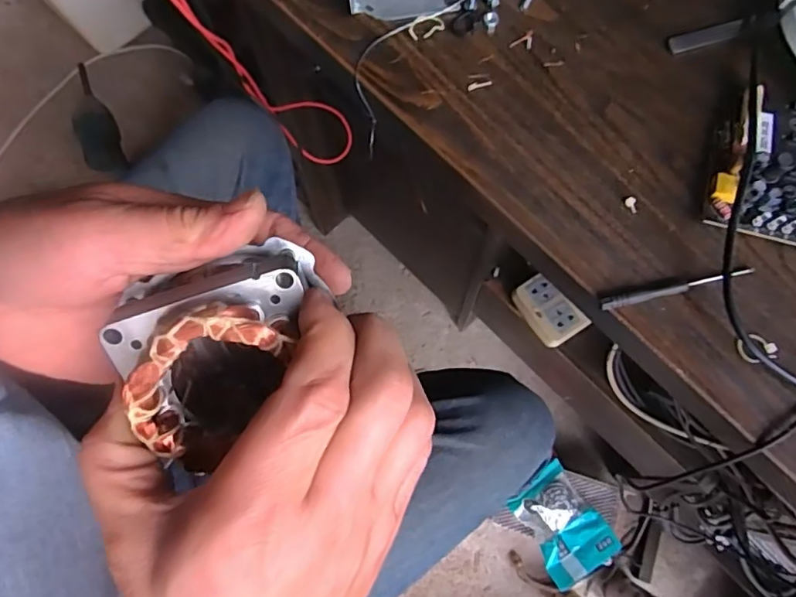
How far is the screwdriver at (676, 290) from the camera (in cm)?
26.9
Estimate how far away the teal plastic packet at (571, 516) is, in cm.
82.2
